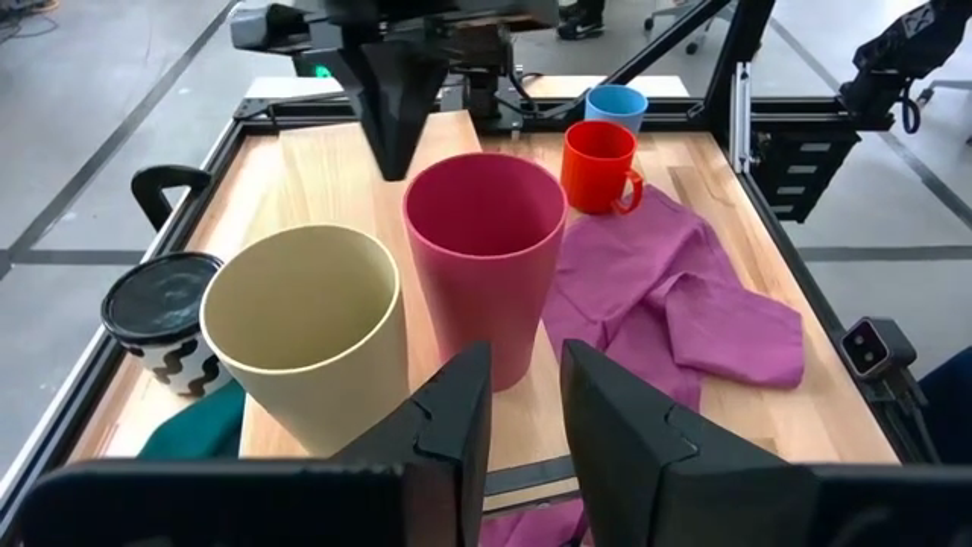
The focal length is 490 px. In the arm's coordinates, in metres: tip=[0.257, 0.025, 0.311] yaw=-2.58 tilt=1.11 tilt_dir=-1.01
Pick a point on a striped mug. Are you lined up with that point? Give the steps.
Striped mug: at (164, 316)
Spot straight below the gripper: below the picture
Offset right in the picture: about -0.281 m
Offset up in the picture: about 0.194 m
Picture right, in the arm's axes = (cos(yaw), sin(yaw)) = (cos(-2.58), sin(-2.58)) = (-0.846, -0.533)
Picture up, in the arm's axes = (-sin(yaw), cos(yaw)) = (0.533, -0.846)
Move = offset right * picture right + offset up * picture up = -0.281 * (-0.846, -0.533) + 0.194 * (0.533, -0.846) = (0.341, -0.014) m
Goal = tip + move = (0.257, 0.025) + (0.341, -0.014) = (0.598, 0.011) m
Distance to move = sqrt(0.341^2 + (-0.014)^2) = 0.341 m
Lined up (within 0.02 m)? 0.341 >= 0.02, so no
